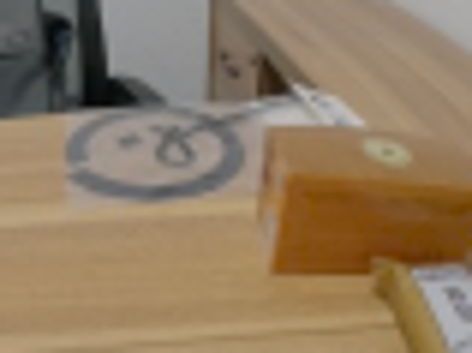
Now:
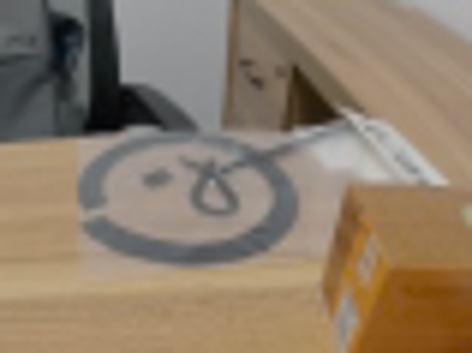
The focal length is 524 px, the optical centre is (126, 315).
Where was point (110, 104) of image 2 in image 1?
[98, 93]
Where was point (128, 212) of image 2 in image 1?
[105, 165]
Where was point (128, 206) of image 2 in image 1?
[105, 161]
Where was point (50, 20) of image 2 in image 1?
[43, 20]
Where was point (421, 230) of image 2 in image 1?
[320, 154]
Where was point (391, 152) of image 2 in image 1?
[332, 117]
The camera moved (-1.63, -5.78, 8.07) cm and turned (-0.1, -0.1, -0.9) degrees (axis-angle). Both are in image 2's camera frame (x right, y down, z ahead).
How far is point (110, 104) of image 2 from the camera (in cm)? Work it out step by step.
Match in image 1: (98, 93)
Lens distortion: too large to triangulate
Depth ≈ 85.7 cm
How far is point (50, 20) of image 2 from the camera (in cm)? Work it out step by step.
Match in image 1: (43, 20)
Lens distortion: too large to triangulate
Depth ≈ 70.8 cm
